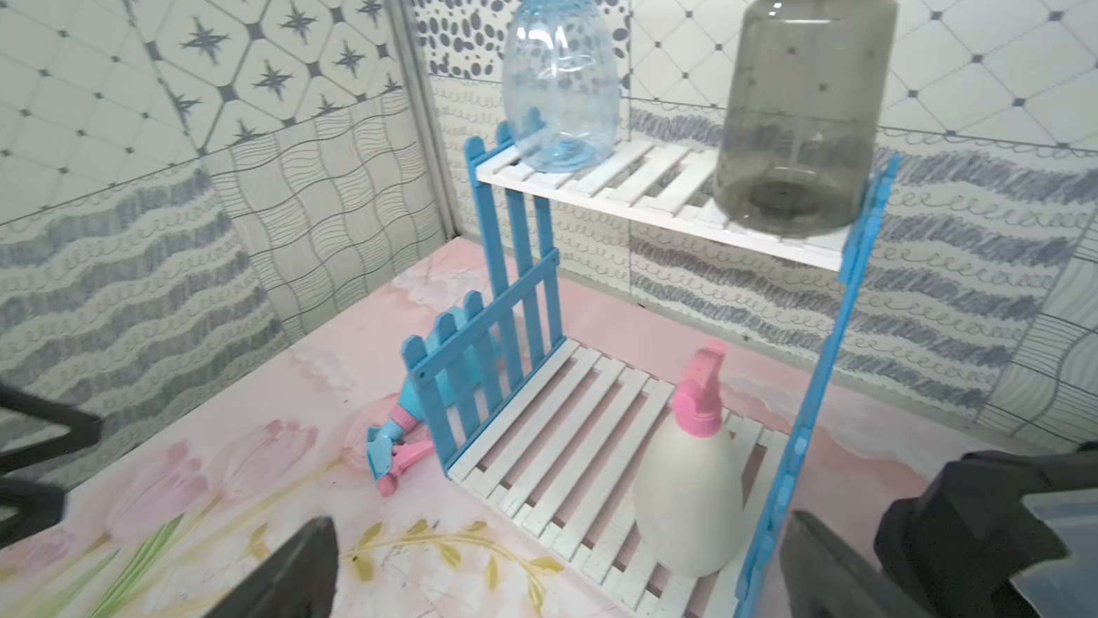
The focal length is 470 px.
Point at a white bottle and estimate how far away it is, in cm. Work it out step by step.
Pixel: (688, 483)
Opposite edges: (640, 465), (733, 458)
Span in the image = sqrt((733 - 640)^2 + (465 - 458)^2) = 93 px
True span ≈ 6.7 cm
Depth = focal length * true span / span in the image = 470 * 6.7 / 93 = 33.9 cm
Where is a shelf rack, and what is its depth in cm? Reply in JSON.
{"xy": [539, 436], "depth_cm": 49.6}
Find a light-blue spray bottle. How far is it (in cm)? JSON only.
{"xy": [562, 84], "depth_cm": 32.3}
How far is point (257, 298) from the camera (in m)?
0.677
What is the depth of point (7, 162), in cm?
45.4
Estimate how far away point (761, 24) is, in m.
0.233
